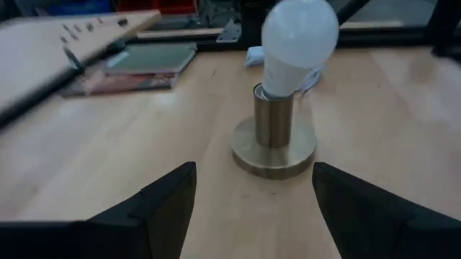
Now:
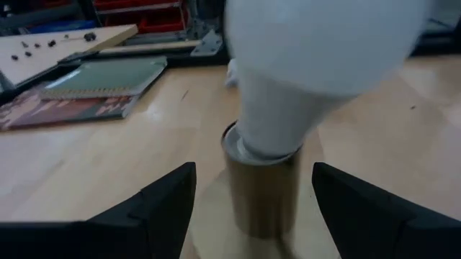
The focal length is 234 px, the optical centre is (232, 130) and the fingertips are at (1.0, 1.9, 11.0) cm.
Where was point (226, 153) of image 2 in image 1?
[255, 97]
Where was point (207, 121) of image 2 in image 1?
[232, 92]
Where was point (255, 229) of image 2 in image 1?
[267, 143]
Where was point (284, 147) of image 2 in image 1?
[283, 96]
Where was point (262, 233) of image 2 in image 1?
[271, 145]
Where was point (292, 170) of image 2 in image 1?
[287, 109]
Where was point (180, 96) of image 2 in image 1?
[210, 74]
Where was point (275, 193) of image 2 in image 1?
[278, 120]
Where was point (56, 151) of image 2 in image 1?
[130, 109]
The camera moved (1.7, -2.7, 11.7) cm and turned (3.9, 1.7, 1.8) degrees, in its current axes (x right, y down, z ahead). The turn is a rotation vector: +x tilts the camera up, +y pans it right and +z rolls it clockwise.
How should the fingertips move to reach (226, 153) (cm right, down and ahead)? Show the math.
In image 1: (255, 97)
Lens distortion: small
Without the rotation = (255, 97) rotated by (-3.9, -1.7, -1.8) degrees = (247, 113)
Disparity in y = 113 - 153 = -40 px
Pixels from centre = 113 - 130 = -17 px
Depth = (focal length * move down - pixels from centre * move ahead) / disparity = (234 * (-2.7) - (-17) * 11.7) / (-40) = (-631.8 - (-198.9)) / (-40) = -432.9 / (-40) = 10.8 cm
Right of the camera = (x - centre x) * depth / focal length = (226 - 232) * 10.8 / 234 = -0.3 cm
Down from the camera = (y - centre y) * depth / focal length = (153 - 130) * 10.8 / 234 = 1.1 cm
Offset = (right, down, depth) - fingertips = (-0.3, 1.1, 10.8) - (1.0, 1.9, 11.0) = (-1.3, -0.8, -0.2) cm
Between the fingers? yes
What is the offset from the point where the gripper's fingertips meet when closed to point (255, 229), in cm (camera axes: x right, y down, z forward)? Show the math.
In image 1: (267, 143)
Lens distortion: small
Without the rotation = (267, 143) rotated by (-3.9, -1.7, -1.8) degrees = (261, 158)
Disparity in y = 158 - 229 = -71 px
Pixels from centre = 158 - 130 = 28 px
Depth = (focal length * move down - pixels from centre * move ahead) / disparity = (234 * (-2.7) - 28 * 11.7) / (-71) = (-631.8 - 327.6) / (-71) = -959.4 / (-71) = 13.5 cm
Right of the camera = (x - centre x) * depth / focal length = (255 - 232) * 13.5 / 234 = 1.3 cm
Down from the camera = (y - centre y) * depth / focal length = (229 - 130) * 13.5 / 234 = 5.7 cm
Offset = (right, down, depth) - fingertips = (1.3, 5.7, 13.5) - (1.0, 1.9, 11.0) = (0.3, 3.8, 2.5) cm
Between the fingers? no
